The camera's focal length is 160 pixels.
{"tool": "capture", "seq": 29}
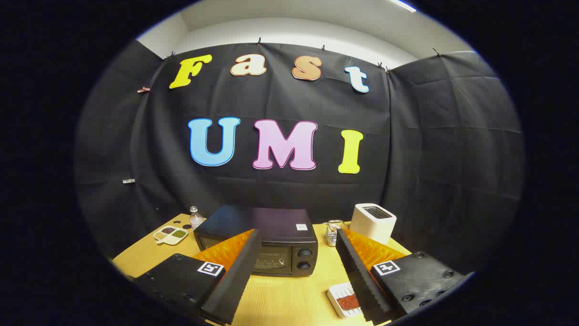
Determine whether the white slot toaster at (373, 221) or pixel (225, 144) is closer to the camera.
The white slot toaster at (373, 221).
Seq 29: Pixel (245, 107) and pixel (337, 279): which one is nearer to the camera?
Pixel (337, 279).
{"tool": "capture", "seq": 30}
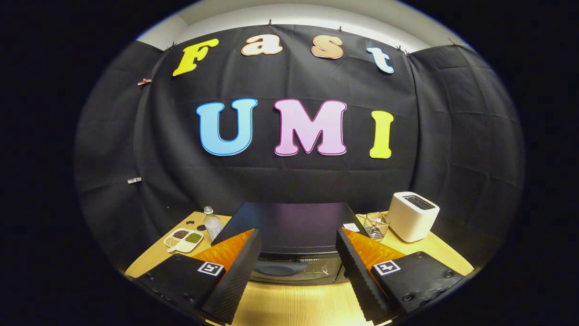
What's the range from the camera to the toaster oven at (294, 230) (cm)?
28.8cm.
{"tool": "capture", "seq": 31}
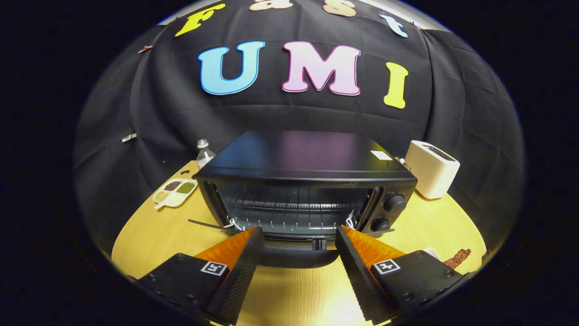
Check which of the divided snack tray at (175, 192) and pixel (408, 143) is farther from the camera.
Pixel (408, 143).
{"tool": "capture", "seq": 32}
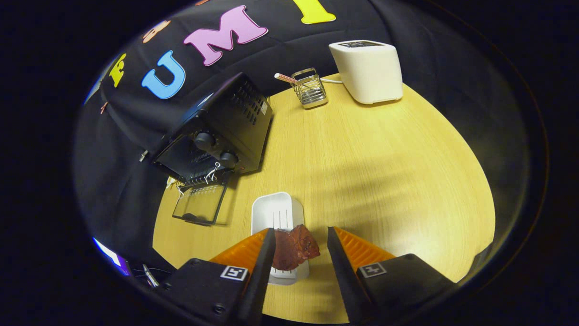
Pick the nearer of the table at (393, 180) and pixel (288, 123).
The table at (393, 180).
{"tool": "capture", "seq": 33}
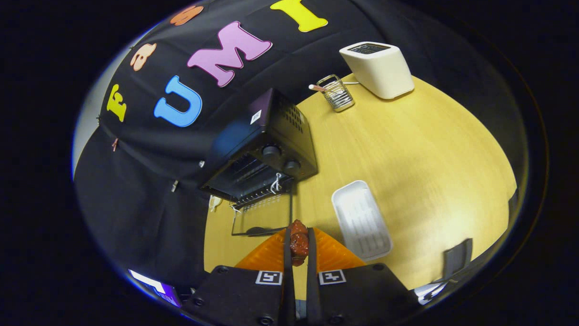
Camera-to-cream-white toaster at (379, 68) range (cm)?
25.3cm.
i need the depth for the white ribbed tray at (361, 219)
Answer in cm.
23.7cm.
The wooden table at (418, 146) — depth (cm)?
23.4cm.
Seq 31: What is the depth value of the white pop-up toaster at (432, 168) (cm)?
33.9cm.
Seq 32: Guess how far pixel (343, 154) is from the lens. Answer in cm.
26.8cm.
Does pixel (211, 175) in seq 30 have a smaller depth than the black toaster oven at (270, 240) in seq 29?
No.
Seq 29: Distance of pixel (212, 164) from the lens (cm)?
82.1cm.
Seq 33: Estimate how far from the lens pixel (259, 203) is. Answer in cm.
47.8cm.
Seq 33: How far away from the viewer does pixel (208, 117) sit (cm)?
76.8cm.
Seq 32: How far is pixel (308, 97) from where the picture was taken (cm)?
39.6cm.
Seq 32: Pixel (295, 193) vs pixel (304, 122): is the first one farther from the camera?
No.
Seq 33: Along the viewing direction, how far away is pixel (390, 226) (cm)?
20.2cm.
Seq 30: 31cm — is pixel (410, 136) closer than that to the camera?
No.
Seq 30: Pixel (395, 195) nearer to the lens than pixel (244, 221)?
No.
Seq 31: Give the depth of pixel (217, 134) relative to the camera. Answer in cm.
68.8cm.
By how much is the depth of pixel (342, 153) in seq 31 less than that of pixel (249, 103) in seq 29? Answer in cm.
59.1cm.
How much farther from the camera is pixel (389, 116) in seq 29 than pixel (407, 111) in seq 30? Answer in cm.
23.4cm.
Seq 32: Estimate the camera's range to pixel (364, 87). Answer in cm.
27.3cm.
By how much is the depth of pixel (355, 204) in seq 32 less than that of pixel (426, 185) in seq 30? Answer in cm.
56.5cm.
